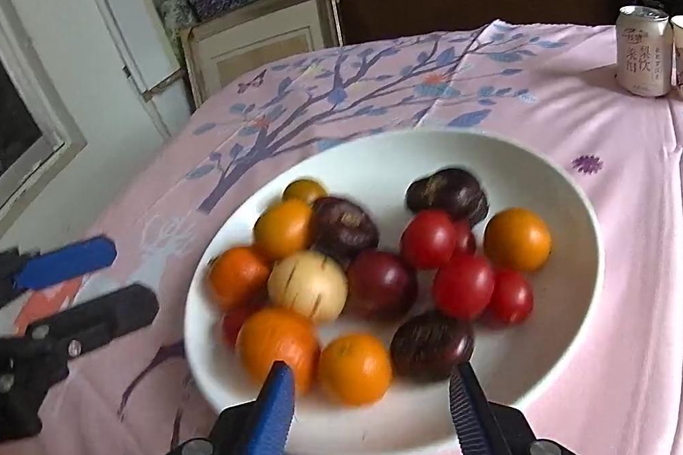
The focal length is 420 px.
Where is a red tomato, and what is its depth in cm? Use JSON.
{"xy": [429, 241], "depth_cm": 21.4}
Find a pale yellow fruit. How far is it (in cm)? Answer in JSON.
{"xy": [309, 283], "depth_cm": 20.2}
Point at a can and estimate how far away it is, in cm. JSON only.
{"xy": [643, 30], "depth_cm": 29.6}
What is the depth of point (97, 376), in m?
0.280
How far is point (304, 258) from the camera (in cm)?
20.8
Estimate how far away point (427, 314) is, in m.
0.206
